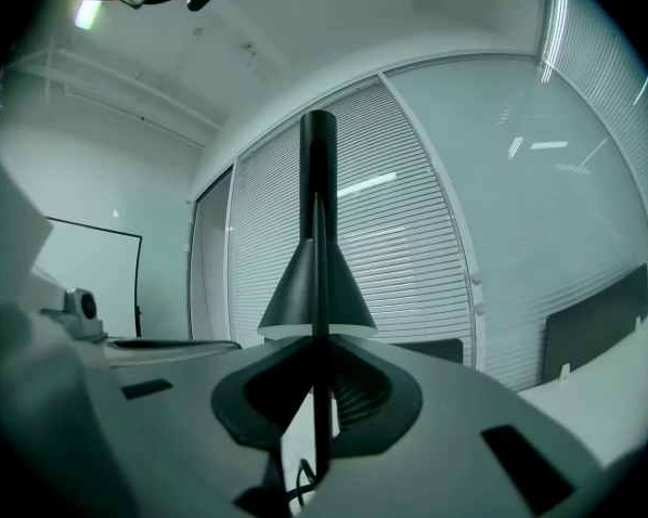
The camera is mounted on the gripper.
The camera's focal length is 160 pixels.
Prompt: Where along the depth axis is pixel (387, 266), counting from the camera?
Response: 0.544 m.

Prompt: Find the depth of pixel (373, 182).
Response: 0.602 m.

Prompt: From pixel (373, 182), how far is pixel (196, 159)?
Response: 2.449 m.

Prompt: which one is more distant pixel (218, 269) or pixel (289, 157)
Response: Pixel (218, 269).

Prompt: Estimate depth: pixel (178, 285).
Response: 1.330 m.

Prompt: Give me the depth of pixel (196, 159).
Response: 1.694 m.

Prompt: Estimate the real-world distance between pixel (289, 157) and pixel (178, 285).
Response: 1.608 m.

